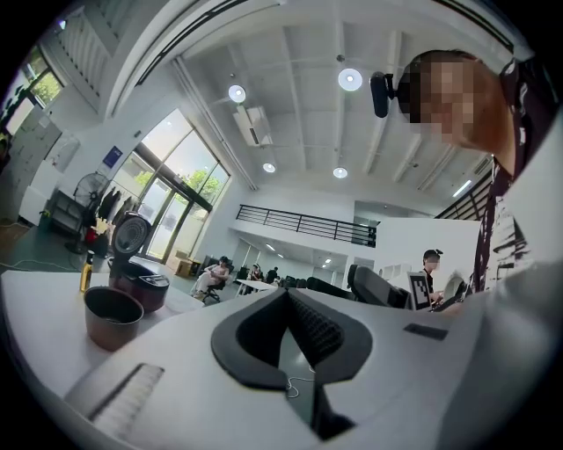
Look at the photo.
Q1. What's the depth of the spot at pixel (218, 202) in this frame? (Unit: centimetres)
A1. Looks like 524.9 cm.

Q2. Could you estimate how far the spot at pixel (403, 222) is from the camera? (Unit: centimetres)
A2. Its depth is about 323.0 cm.

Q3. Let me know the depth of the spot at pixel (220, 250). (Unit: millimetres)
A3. The camera is 5712 mm from the spot at pixel (220, 250).

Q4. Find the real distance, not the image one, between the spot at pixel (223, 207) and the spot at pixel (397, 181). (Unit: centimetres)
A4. I'd say 812.4 cm.

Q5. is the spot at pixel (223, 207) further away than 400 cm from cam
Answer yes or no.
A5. Yes.

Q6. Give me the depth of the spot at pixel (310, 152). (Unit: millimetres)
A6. About 5276 mm from the camera.

